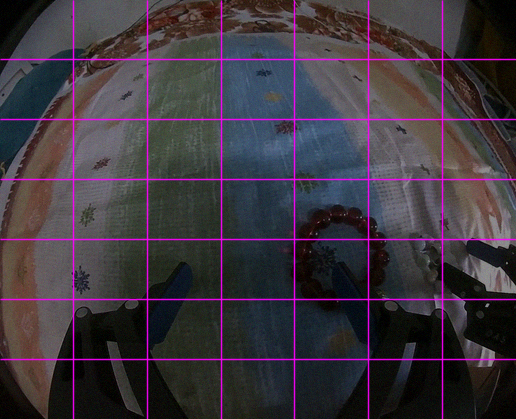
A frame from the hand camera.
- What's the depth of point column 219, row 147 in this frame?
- approx. 0.154 metres
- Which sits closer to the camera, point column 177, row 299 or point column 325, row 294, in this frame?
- point column 177, row 299
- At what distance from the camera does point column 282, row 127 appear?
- approx. 0.164 metres
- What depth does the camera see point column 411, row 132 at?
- approx. 0.175 metres
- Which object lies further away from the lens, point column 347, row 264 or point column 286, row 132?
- point column 286, row 132
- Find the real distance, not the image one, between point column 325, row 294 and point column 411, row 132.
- approx. 0.217 metres
